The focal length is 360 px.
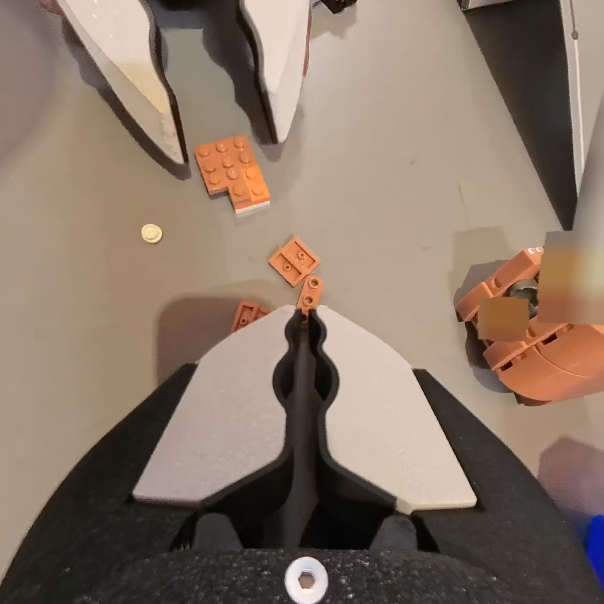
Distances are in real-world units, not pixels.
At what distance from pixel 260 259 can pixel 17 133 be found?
0.392ft

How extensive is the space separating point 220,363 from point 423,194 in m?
0.131

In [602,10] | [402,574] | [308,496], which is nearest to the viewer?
[402,574]

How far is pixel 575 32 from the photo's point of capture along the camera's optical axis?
158 mm

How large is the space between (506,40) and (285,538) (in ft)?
0.891

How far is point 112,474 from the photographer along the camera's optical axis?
0.214 feet

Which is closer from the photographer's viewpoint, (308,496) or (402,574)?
(402,574)

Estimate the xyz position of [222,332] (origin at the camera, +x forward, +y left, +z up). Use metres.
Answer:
(0.147, 0.033, -0.013)

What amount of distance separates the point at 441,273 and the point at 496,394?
58mm

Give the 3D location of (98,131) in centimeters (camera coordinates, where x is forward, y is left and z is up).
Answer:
(16.8, 9.1, 7.5)

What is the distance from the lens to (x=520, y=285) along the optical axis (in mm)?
136

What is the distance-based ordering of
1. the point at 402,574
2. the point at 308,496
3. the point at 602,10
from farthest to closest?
the point at 602,10 > the point at 308,496 > the point at 402,574

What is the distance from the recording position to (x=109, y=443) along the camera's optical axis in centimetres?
7.2

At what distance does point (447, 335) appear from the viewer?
15.6cm

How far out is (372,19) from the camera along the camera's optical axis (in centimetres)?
20.2

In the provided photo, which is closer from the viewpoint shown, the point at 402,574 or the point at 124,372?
the point at 402,574

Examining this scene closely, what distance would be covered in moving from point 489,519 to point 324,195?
0.468 ft

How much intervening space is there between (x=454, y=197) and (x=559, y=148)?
67mm

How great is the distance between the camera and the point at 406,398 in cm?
8.5

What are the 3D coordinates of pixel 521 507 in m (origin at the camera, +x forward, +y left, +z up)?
(0.061, -0.040, -0.037)

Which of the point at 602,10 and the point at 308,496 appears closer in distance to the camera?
the point at 308,496

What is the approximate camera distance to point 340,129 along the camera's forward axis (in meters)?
0.181

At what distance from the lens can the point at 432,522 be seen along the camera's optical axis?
0.058m
